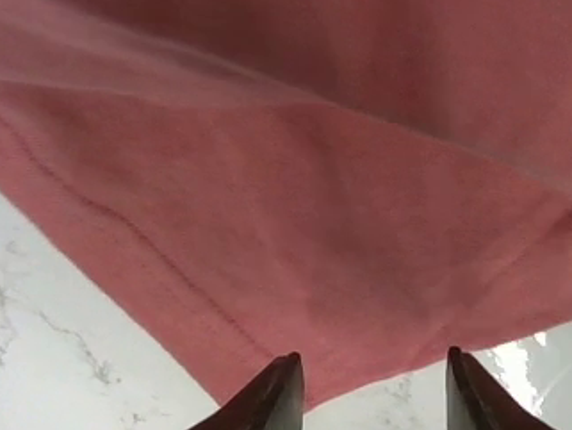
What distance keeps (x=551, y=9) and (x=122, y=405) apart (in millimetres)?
173

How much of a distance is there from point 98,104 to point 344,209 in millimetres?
50

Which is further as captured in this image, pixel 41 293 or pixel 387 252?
pixel 41 293

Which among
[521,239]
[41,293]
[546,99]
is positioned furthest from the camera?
[41,293]

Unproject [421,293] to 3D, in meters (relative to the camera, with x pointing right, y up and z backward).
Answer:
(0.030, -0.017, -0.149)

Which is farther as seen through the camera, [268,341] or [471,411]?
[268,341]

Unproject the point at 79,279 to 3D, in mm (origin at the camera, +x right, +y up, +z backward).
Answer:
(-50, -16, -176)

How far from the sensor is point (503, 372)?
0.161m

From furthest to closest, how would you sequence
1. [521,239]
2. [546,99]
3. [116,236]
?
[116,236] > [521,239] > [546,99]

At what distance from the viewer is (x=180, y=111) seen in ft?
0.439

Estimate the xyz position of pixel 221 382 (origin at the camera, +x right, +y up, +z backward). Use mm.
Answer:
(-16, -43, -181)

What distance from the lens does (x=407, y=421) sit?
18.3 cm

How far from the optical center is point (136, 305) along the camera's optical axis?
17.5 centimetres

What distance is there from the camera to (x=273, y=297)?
163 millimetres

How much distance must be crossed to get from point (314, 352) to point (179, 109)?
7.0 centimetres

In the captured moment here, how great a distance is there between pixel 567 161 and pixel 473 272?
0.189 feet

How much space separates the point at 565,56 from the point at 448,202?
0.189 ft

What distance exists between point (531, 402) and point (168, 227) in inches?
3.85

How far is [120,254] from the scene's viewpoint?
0.165 meters

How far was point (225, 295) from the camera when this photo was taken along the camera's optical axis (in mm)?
165

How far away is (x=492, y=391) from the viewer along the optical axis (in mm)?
116

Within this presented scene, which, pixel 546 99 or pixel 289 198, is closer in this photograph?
pixel 546 99

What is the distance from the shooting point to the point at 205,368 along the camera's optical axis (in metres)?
0.180
